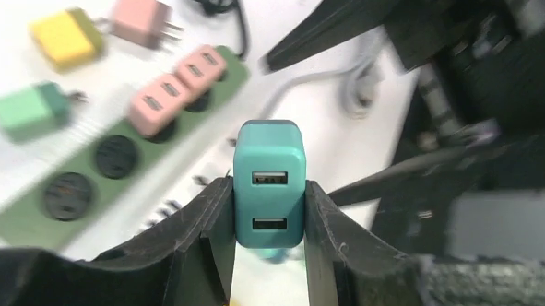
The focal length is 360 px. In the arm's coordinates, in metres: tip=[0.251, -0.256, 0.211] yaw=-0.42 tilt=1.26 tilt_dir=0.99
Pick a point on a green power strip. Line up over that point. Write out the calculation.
Green power strip: pixel (69, 199)
Going straight down, the gripper lands at: (270, 184)
Offset right in the picture ≈ -0.086 m
Offset up in the picture ≈ 0.013 m, ignoring height (the point only appears below the landing spot because of the viewpoint)
Picture right, in the arm's axes = (cos(yaw), sin(yaw)) = (cos(-0.42), sin(-0.42)) = (0.913, -0.408)
Picture up, in the arm's axes = (-sin(yaw), cos(yaw)) = (0.408, 0.913)
Move = offset right × picture right + offset up × picture up = -0.086 × (0.913, -0.408) + 0.013 × (0.408, 0.913) = (-0.073, 0.047) m
New position = tip + move = (0.251, -0.256) + (-0.073, 0.047) = (0.178, -0.209) m
Length of the move = √((-0.073)² + 0.047²) = 0.087 m
Already lined up (within 0.02 m)? 0.087 ≥ 0.02, so no
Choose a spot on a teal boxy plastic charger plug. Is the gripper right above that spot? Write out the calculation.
Teal boxy plastic charger plug: pixel (270, 158)
Going straight down, the gripper lands at: (270, 184)
Offset right in the picture ≈ -0.012 m
Offset up in the picture ≈ 0.003 m
Picture right, in the arm's axes = (cos(yaw), sin(yaw)) = (cos(-0.42), sin(-0.42)) = (0.913, -0.408)
Picture up, in the arm's axes = (-sin(yaw), cos(yaw)) = (0.408, 0.913)
Move = offset right × picture right + offset up × picture up = -0.012 × (0.913, -0.408) + 0.003 × (0.408, 0.913) = (-0.010, 0.008) m
New position = tip + move = (0.251, -0.256) + (-0.010, 0.008) = (0.241, -0.248) m
Length of the move = √((-0.010)² + 0.008²) = 0.013 m
Lined up (within 0.02 m)? 0.013 < 0.02, so yes
